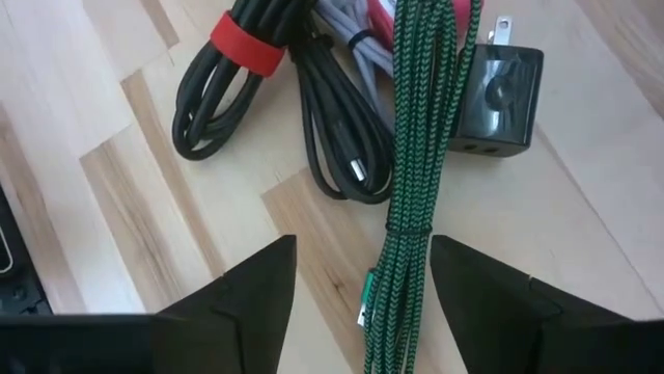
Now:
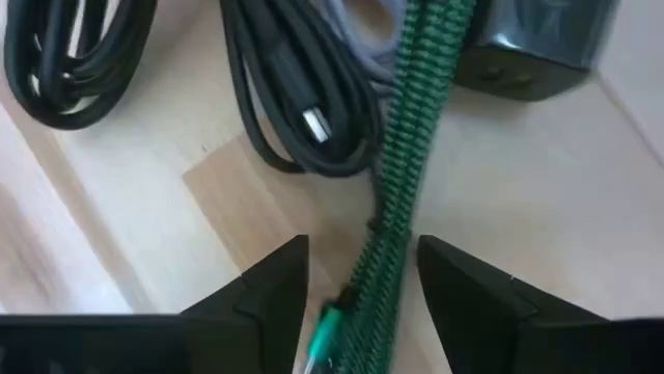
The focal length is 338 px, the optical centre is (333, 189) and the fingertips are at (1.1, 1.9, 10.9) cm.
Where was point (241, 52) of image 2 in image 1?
[311, 118]
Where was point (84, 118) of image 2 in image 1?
[203, 154]
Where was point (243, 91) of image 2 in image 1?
[310, 142]
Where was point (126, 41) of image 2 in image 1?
[242, 108]
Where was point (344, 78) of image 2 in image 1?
[377, 141]
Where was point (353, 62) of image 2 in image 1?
[383, 131]
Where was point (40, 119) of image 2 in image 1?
[181, 154]
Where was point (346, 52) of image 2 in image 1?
[378, 123]
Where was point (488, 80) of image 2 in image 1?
[468, 148]
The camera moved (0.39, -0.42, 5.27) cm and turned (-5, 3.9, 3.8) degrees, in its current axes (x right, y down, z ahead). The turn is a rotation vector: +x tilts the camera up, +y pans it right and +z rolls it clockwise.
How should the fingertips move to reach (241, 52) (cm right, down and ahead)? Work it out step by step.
In image 1: (311, 118)
Lens distortion: small
Without the rotation = (311, 118) rotated by (5, -3.9, -3.8) degrees = (281, 88)
Shift in x = 281 - 241 = 40 px
Pixels from centre = 281 - 333 = -52 px
Depth = (focal length * move right - pixels from centre * move ahead) / shift = (338 * 0.39 - (-52) * 5.27) / 40 = (131.82 - (-274.04)) / 40 = 405.86 / 40 = 10.1 cm
Right of the camera = (x - centre x) * depth / focal length = (241 - 333) * 10.1 / 338 = -2.7 cm
Down from the camera = (y - centre y) * depth / focal length = (52 - 189) * 10.1 / 338 = -4.1 cm
Offset = (right, down, depth) - fingertips = (-2.7, -4.1, 10.1) - (1.1, 1.9, 10.9) = (-3.8, -6.0, -0.8) cm
Is that point where the fingertips would close? no
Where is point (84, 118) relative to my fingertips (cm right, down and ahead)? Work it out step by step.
In image 1: (203, 154)
Lens distortion: small
Without the rotation = (203, 154) rotated by (5, -3.9, -3.8) degrees = (171, 132)
Shift in x = 171 - 84 = 87 px
Pixels from centre = 171 - 333 = -162 px
Depth = (focal length * move right - pixels from centre * move ahead) / shift = (338 * 0.39 - (-162) * 5.27) / 87 = (131.82 - (-853.74)) / 87 = 985.56 / 87 = 11.3 cm
Right of the camera = (x - centre x) * depth / focal length = (84 - 333) * 11.3 / 338 = -8.3 cm
Down from the camera = (y - centre y) * depth / focal length = (118 - 189) * 11.3 / 338 = -2.4 cm
Offset = (right, down, depth) - fingertips = (-8.3, -2.4, 11.3) - (1.1, 1.9, 10.9) = (-9.4, -4.3, 0.4) cm
Is that point where the fingertips would close? no
